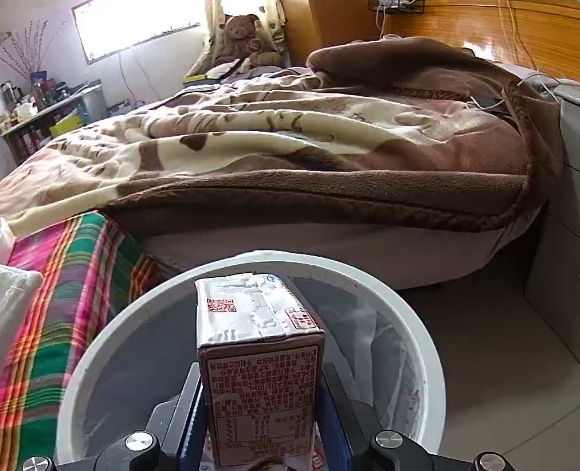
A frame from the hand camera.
the juice carton @ 259,365 depth estimate:
9.4 centimetres
depth of the bin @ 424,365:
17.7 centimetres
camera range to the spot at 528,111:
56.9 centimetres
the spot at 517,391 rearward offset from the spot at 273,438:
50.9 centimetres
the spot at 469,57 distance from viewpoint:
78.8 centimetres
the bin @ 424,365 / the juice carton @ 259,365 distance:
12.3 centimetres
distance camera to the spot at 298,334:
9.6 centimetres
camera proximity the spot at 202,250 vs the spot at 71,16:
the spot at 202,250
